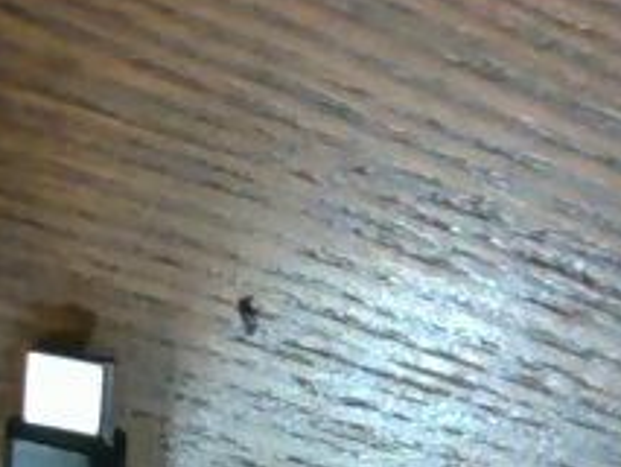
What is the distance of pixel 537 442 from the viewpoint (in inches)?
3.78

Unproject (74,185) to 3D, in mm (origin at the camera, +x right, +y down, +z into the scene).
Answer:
(-18, -4, 71)

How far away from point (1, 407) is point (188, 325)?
1.8cm

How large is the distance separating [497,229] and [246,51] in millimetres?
26

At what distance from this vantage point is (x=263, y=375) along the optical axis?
0.084 meters

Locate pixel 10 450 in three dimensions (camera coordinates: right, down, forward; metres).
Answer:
(-0.025, 0.018, 0.076)

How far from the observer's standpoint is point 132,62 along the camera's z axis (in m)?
0.068

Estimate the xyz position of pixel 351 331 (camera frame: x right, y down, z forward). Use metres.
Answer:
(0.003, 0.008, 0.085)

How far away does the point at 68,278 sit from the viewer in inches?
2.95

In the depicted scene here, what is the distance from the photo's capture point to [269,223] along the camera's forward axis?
7.7 cm

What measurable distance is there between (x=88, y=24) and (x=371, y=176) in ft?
0.082

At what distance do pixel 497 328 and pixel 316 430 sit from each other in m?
0.018

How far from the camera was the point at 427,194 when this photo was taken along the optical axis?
0.261ft

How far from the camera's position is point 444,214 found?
0.081 metres

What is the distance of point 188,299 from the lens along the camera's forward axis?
79mm

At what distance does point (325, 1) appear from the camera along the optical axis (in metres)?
0.070

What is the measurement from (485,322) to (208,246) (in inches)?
1.02
